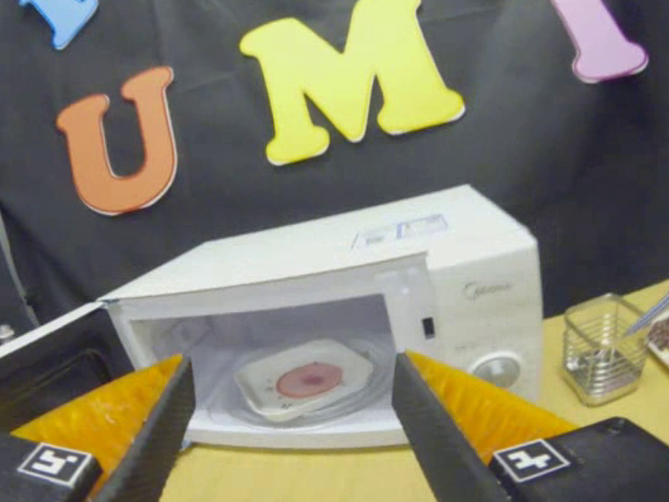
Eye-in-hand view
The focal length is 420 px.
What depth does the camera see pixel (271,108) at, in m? 0.694 meters
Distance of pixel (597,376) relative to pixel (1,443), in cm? 51.5 centimeters
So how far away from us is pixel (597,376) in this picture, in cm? 38.2 centimeters
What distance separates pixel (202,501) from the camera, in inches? 13.6 inches
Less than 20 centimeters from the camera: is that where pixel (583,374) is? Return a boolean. false
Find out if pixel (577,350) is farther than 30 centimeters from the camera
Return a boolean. true
